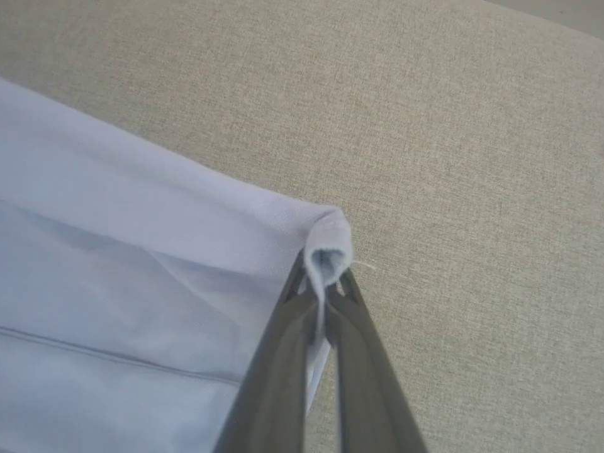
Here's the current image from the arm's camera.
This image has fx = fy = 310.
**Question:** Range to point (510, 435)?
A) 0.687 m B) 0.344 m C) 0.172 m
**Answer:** C)

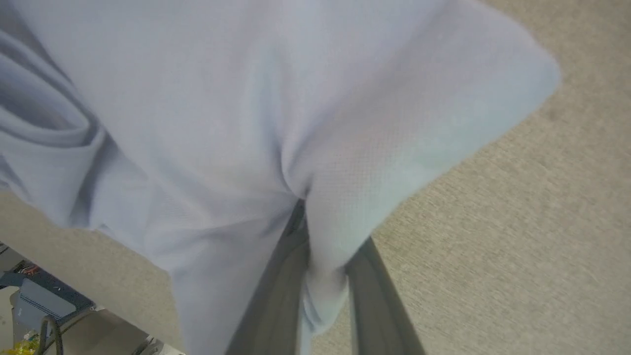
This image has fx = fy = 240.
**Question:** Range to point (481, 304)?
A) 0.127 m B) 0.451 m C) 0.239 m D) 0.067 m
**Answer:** A)

